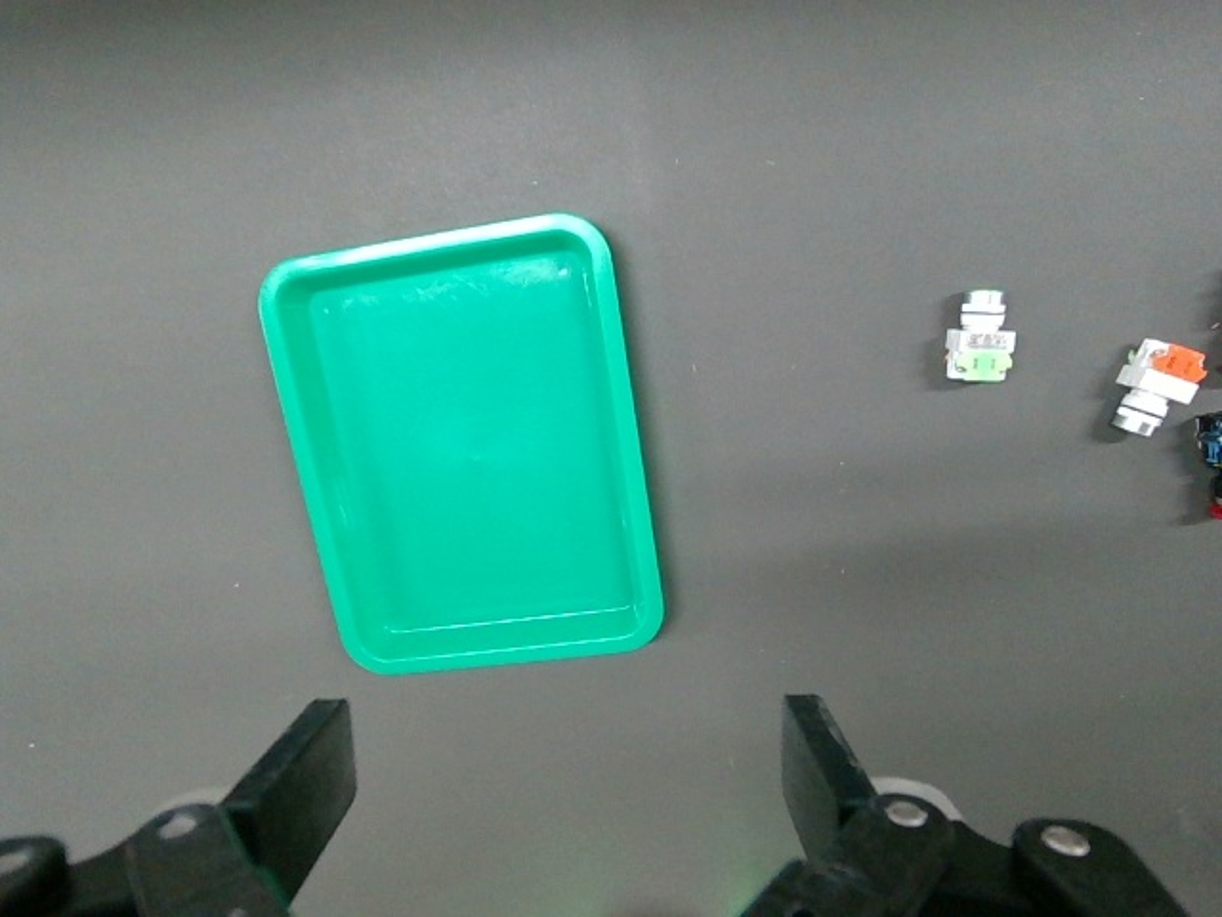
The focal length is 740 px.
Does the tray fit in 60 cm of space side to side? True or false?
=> true
